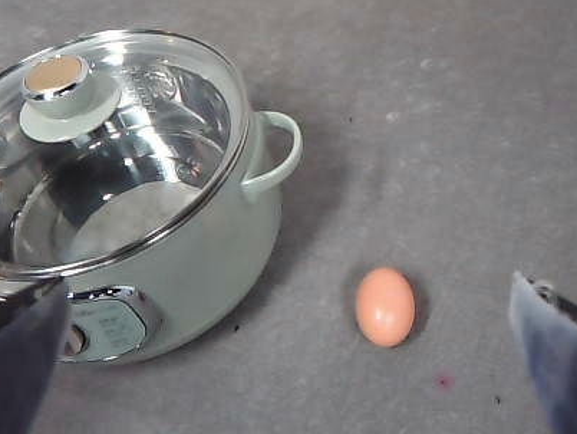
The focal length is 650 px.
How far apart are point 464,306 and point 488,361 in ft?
0.14

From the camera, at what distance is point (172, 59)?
0.50 m

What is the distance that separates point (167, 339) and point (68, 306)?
336 millimetres

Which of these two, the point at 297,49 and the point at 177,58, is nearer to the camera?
the point at 177,58

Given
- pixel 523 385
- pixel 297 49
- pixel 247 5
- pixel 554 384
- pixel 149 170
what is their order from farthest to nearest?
pixel 247 5 → pixel 297 49 → pixel 149 170 → pixel 523 385 → pixel 554 384

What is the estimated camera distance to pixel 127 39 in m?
0.50

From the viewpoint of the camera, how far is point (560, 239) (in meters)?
0.50

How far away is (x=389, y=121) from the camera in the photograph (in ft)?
1.98

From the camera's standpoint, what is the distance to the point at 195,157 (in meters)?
0.55

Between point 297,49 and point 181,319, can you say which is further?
point 297,49

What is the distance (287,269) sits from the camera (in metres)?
0.53

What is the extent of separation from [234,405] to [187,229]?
0.14 m

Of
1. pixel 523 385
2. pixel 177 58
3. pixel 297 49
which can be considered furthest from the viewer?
pixel 297 49

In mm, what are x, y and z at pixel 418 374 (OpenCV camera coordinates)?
(90, 109, 457)

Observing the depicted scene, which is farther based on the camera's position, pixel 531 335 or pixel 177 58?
pixel 177 58

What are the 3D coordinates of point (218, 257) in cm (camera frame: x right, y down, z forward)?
(-4.7, 2.8, 44.3)

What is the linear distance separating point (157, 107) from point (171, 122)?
19mm

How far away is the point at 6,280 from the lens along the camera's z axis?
40.2 centimetres

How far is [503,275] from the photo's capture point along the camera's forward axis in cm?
49.0

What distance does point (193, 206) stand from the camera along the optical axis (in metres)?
0.41

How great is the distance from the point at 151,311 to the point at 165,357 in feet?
0.28

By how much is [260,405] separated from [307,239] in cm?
14.1

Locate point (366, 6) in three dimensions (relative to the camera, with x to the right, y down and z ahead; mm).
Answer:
(89, -239, 717)
